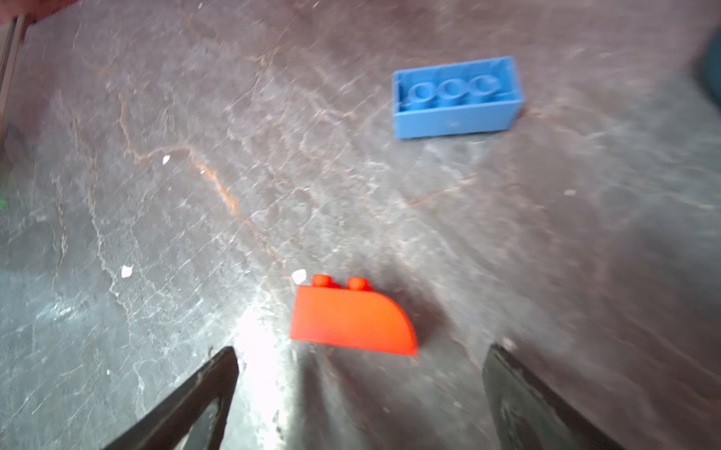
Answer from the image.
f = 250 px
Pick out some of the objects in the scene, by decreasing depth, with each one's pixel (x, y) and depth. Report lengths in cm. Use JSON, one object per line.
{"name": "blue toy brick", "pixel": [485, 95], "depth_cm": 13.5}
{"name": "red toy brick", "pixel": [357, 316], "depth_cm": 9.5}

